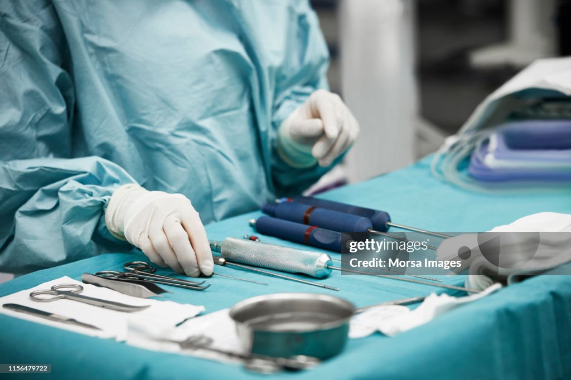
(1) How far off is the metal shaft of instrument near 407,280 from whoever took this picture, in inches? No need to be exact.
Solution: Approx. 43 in
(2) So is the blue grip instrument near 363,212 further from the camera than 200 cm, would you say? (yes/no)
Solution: No
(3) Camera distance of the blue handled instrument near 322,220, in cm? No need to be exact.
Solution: Approx. 130 cm
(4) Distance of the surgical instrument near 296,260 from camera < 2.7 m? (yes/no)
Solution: Yes
